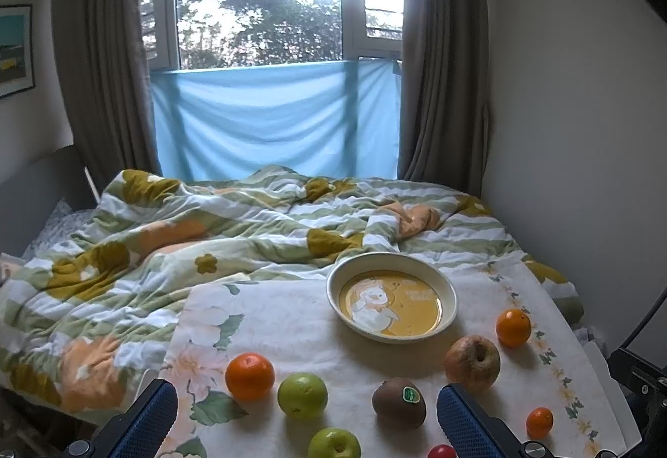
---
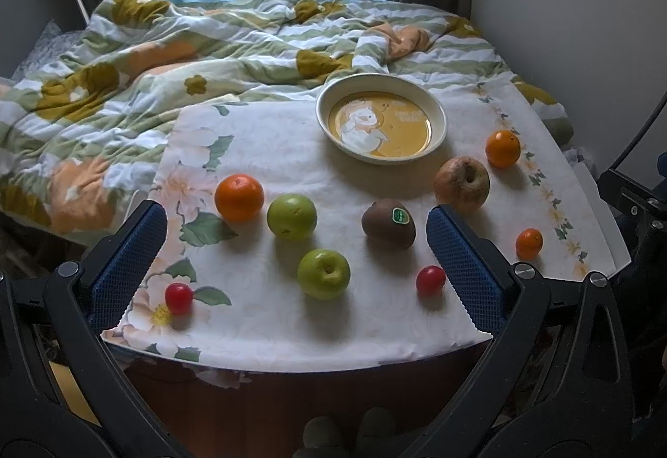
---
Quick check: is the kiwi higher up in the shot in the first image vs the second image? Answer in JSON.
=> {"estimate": "no"}
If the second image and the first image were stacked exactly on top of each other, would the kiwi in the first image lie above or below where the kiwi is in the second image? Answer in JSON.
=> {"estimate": "below"}
